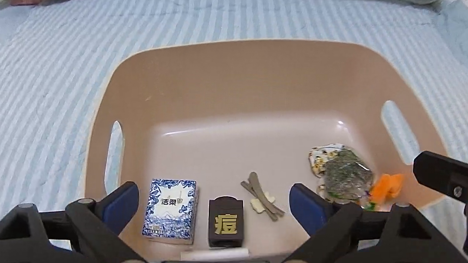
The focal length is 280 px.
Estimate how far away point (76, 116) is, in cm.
35.3
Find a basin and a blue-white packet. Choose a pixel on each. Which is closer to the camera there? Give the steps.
Basin: pixel (289, 71), depth ≈ 30.1 cm
Blue-white packet: pixel (170, 212), depth ≈ 25.0 cm
Compare the depths: 25.0 < 30.1
Closer to the camera: blue-white packet
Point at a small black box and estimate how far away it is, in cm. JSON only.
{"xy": [226, 223], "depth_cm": 23.8}
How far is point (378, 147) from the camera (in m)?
0.287
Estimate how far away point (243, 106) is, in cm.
33.2
